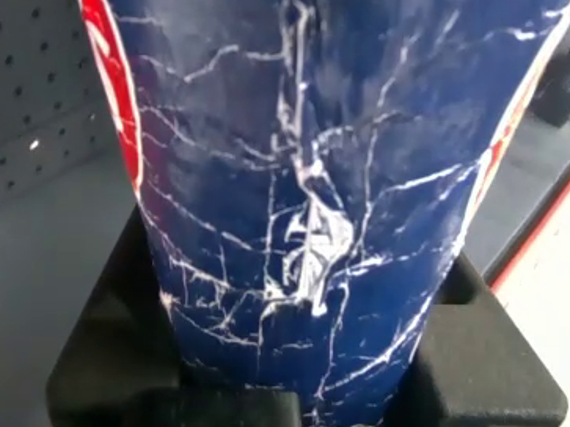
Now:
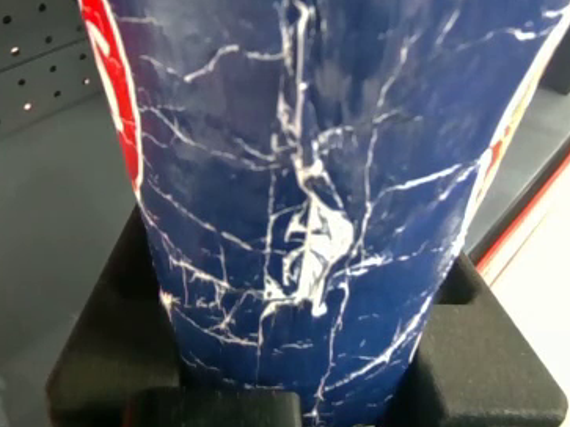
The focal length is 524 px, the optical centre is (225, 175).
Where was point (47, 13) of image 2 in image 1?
[56, 82]
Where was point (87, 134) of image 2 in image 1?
[96, 191]
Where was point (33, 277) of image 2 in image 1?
[48, 333]
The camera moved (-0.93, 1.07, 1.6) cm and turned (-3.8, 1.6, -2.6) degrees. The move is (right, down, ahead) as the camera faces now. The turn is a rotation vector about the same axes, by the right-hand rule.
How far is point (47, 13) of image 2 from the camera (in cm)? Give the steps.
In image 1: (56, 82)
Lens distortion: small
With the camera's turn undone = (56, 82) rotated by (3.8, -1.6, 2.6) degrees = (42, 36)
Disparity in y = 36 - 13 = 23 px
Pixels from centre = 36 - 175 = -139 px
Depth = (focal length × move down - pixels from centre × move ahead) / disparity = (524 × 1.07 - (-139) × 1.6) / 23 = (560.68 - (-222.4)) / 23 = 783.08 / 23 = 34.0 cm
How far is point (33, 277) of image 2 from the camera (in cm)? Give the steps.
In image 1: (48, 333)
Lens distortion: small
With the camera's turn undone = (48, 333) rotated by (3.8, -1.6, 2.6) degrees = (29, 289)
Disparity in y = 289 - 277 = 12 px
Pixels from centre = 289 - 175 = 114 px
Depth = (focal length × move down - pixels from centre × move ahead) / disparity = (524 × 1.07 - 114 × 1.6) / 12 = (560.68 - 182.4) / 12 = 378.28 / 12 = 31.5 cm
